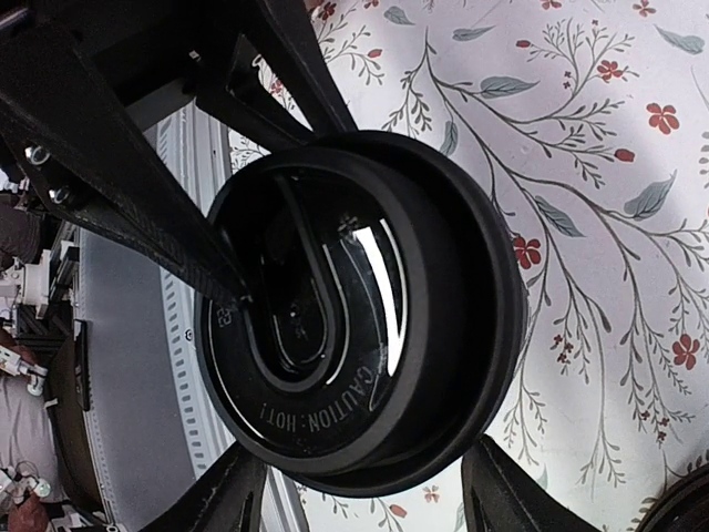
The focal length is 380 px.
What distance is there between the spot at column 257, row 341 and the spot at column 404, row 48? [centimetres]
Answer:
20.9 centimetres
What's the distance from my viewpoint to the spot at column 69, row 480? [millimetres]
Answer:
622 millimetres
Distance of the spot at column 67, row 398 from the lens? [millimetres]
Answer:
640 millimetres
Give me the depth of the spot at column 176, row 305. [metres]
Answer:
0.331 metres
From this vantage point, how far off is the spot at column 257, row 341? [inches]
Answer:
3.3 inches
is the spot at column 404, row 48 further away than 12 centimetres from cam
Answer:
Yes
